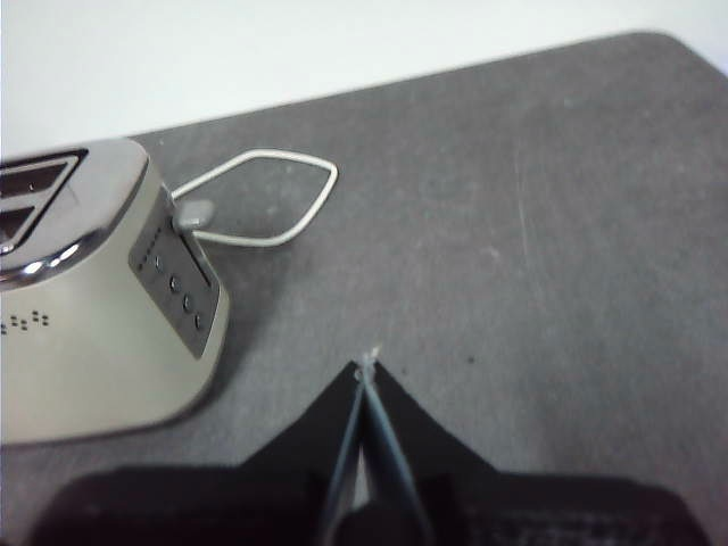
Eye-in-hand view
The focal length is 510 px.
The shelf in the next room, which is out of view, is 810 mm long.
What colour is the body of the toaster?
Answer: The body of the toaster is cream.
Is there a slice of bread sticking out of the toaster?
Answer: No, there is no bread sticking out of the toaster.
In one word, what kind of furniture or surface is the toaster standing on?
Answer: Table
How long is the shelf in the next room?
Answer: The shelf in the next room is 810 mm long.
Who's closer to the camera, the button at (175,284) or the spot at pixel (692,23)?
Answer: the button at (175,284)
